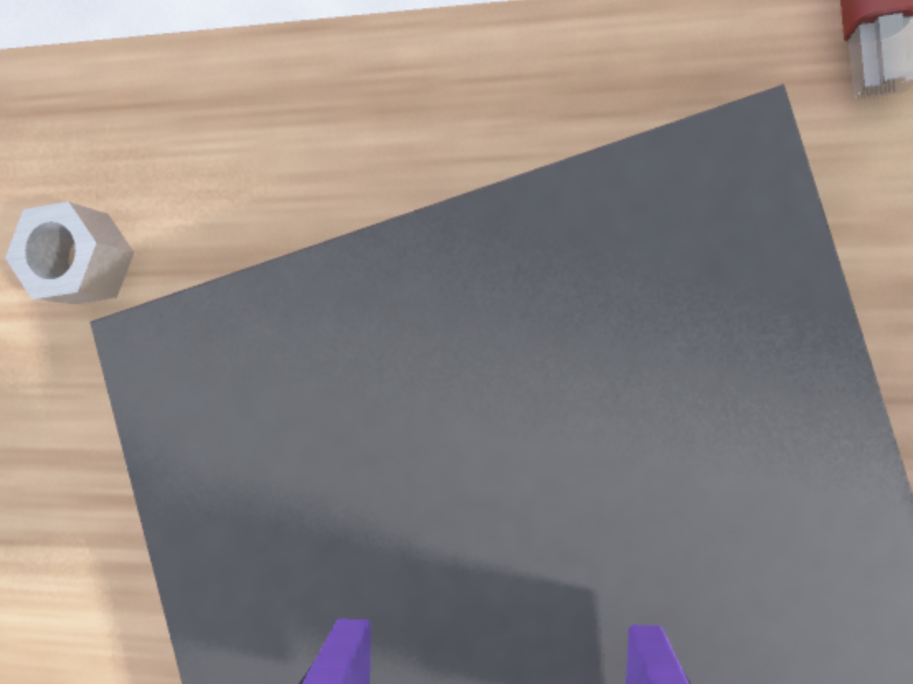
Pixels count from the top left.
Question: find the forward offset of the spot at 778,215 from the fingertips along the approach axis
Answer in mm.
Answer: 13 mm

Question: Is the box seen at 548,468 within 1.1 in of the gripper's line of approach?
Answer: no

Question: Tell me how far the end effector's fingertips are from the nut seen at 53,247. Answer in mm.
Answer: 176 mm

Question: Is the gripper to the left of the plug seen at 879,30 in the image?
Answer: yes

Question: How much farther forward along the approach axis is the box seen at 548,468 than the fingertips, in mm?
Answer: 15 mm

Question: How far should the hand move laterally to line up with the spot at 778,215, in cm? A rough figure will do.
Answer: 6 cm right

